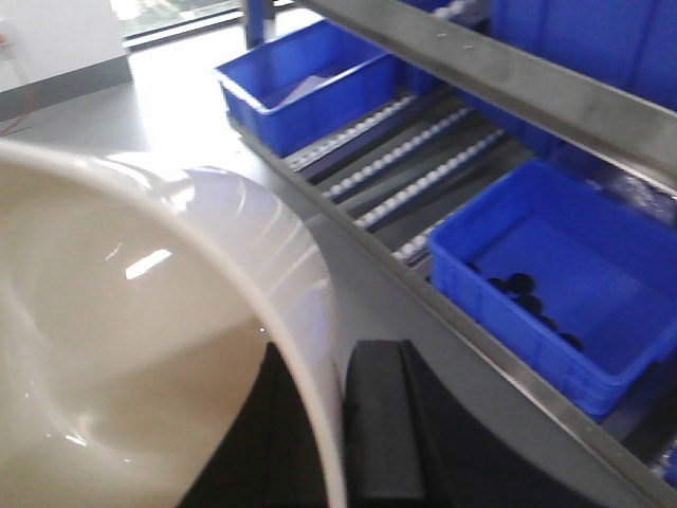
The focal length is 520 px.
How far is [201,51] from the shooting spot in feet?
7.63

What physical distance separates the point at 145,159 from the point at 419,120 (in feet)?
5.03

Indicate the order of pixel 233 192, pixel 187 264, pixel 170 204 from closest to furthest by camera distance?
1. pixel 170 204
2. pixel 233 192
3. pixel 187 264

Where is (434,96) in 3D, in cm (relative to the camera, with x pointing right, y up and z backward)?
(29.1, 42.2, -159.0)

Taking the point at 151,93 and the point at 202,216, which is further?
the point at 151,93

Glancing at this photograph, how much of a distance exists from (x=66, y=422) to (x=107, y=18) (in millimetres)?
2276

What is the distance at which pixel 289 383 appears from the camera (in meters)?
0.09

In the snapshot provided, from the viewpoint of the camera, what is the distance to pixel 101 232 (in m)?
0.15

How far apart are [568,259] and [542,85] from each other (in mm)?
691

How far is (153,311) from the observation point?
16.2 cm

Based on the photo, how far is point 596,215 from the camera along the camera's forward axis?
1.15 meters

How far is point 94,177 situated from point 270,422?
0.05 m

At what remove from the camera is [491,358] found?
1152 millimetres

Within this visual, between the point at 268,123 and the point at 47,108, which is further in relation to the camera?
the point at 47,108

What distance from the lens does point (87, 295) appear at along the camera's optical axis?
16.2cm

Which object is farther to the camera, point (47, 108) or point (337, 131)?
point (47, 108)

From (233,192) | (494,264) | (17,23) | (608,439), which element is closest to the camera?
(233,192)

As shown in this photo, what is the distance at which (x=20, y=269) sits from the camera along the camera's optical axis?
15.5 centimetres

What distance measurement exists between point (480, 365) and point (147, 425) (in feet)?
3.51

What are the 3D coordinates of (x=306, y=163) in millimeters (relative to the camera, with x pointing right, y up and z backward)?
(-90, 206, -1484)

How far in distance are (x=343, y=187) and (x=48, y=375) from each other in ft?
4.19

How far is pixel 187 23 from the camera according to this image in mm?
2546

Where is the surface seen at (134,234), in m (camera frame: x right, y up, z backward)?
(-0.060, 0.000, -0.156)
